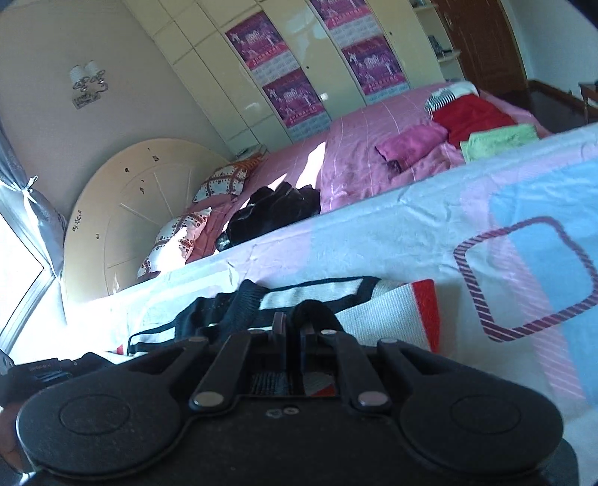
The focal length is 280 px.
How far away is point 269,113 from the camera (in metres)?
2.257

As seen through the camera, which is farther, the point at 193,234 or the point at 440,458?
the point at 193,234

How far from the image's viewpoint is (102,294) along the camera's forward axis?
1.128 meters

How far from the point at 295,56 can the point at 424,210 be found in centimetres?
224.9

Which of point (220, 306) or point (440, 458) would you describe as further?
point (220, 306)

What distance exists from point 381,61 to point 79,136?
2242mm

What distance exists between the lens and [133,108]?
5.157 feet

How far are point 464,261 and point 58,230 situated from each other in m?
1.448

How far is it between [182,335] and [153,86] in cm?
229.4

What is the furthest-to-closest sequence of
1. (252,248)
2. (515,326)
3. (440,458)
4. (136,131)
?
(136,131) → (252,248) → (515,326) → (440,458)

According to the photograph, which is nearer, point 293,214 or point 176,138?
point 293,214

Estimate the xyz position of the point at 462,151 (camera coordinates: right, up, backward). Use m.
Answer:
(0.559, 0.340, -0.752)

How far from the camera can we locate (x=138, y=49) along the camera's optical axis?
1.627 m

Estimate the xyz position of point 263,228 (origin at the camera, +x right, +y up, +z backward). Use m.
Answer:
(-0.096, 0.085, -0.922)

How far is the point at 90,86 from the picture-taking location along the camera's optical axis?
114.5 centimetres

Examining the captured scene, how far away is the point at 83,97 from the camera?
1161mm

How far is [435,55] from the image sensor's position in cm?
163.7

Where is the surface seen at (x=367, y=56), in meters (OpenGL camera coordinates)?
(0.601, 1.597, -1.776)

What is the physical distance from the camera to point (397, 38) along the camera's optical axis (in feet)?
5.304

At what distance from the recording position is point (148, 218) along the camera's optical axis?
149.2 centimetres

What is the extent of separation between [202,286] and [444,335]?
33.3 centimetres

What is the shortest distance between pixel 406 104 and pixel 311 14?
3.901 ft

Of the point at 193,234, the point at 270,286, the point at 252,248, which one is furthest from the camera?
the point at 193,234
